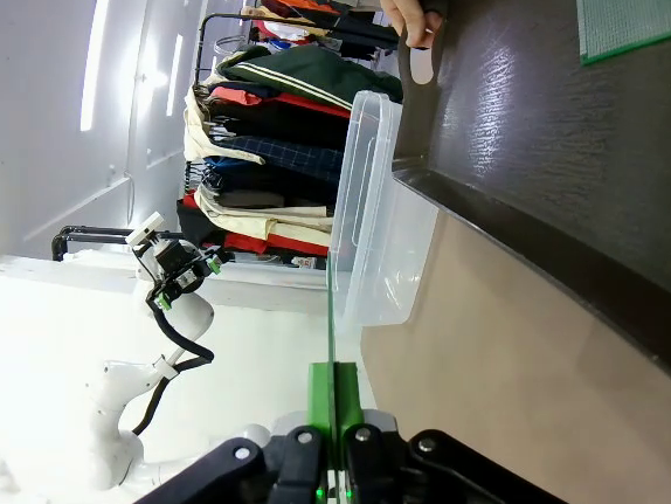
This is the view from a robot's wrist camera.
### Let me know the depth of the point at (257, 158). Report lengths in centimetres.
166.8 cm.

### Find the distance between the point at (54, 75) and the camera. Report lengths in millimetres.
2103 mm.

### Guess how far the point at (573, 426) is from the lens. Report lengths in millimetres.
244 mm.

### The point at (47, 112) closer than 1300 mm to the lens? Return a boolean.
False

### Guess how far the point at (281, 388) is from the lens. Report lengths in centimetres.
198.0 cm.

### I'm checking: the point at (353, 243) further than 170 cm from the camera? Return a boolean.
False

